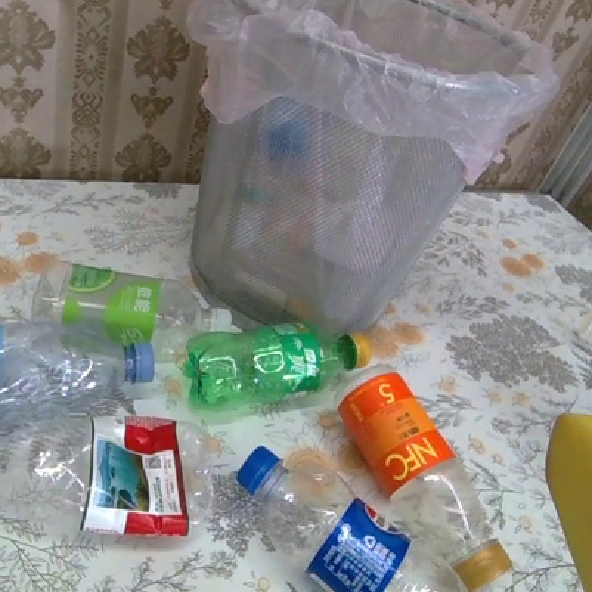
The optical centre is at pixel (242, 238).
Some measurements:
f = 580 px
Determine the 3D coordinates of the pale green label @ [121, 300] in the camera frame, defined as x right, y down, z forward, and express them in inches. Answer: -3.8, 1.9, 18.0
